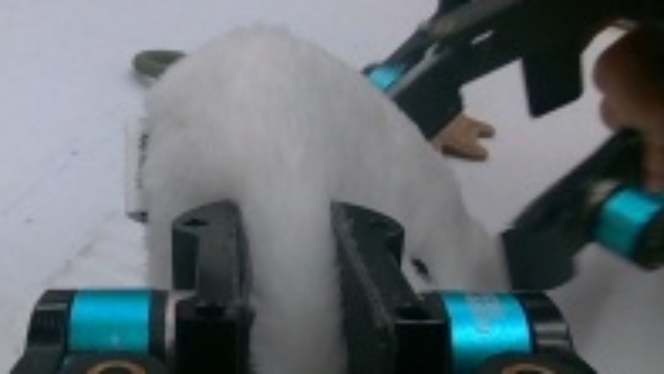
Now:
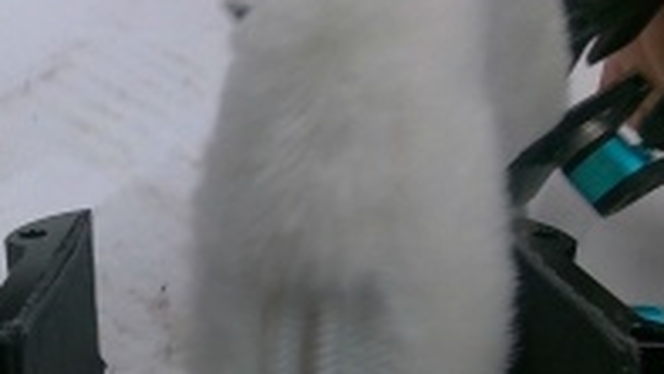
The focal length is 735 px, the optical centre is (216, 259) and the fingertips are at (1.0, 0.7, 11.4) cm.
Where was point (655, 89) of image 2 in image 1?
[651, 137]
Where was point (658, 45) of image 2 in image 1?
[628, 108]
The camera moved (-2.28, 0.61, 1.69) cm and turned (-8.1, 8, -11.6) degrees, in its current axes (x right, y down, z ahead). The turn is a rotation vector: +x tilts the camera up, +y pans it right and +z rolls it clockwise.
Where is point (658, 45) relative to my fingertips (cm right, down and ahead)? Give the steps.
Same point in image 1: (628, 108)
Lens distortion: small
Corrected for the turn = (628, 108) rotated by (8.1, -8, 11.6) degrees = (543, 85)
Shift in x = 543 - 658 = -115 px
Pixels from centre = 543 - 216 = 327 px
Depth = (focal length * move right - pixels from centre * move ahead) / shift = (735 * (-2.28) - 327 * 1.69) / (-115) = (-1675.8 - 552.63) / (-115) = -2228.43 / (-115) = 19.4 cm
Right of the camera = (x - centre x) * depth / focal length = (658 - 216) * 19.4 / 735 = 11.7 cm
Down from the camera = (y - centre y) * depth / focal length = (45 - 259) * 19.4 / 735 = -5.6 cm
From the fingertips = (right, down, depth) - fingertips = (11.7, -5.6, 19.4) - (1.0, 0.7, 11.4) = (10.7, -6.3, 8.0) cm
Between the fingers? no
